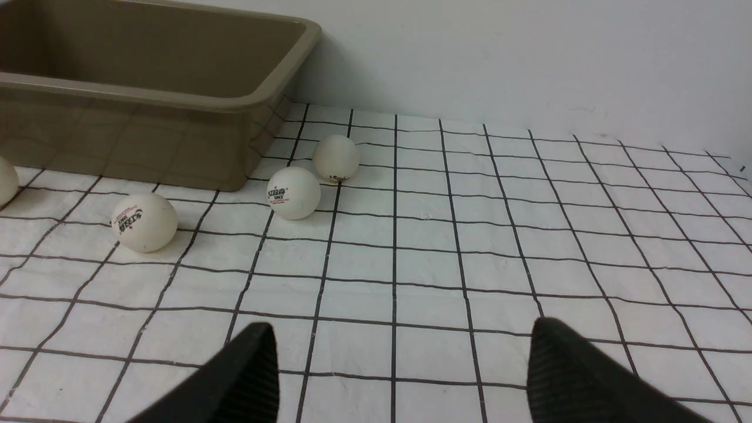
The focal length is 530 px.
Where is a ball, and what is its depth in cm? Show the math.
Pixel: (144, 215)
Edges: (129, 195), (160, 248)
Size in the image = √((160 − 129)² + (248 − 195)²) = 61 px
True size ≈ 3.9 cm
Depth = focal length × true size ÷ size in the image = 530 × 3.9 ÷ 61 = 33.9 cm
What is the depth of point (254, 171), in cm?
46.0
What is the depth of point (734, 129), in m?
0.562
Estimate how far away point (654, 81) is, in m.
0.541
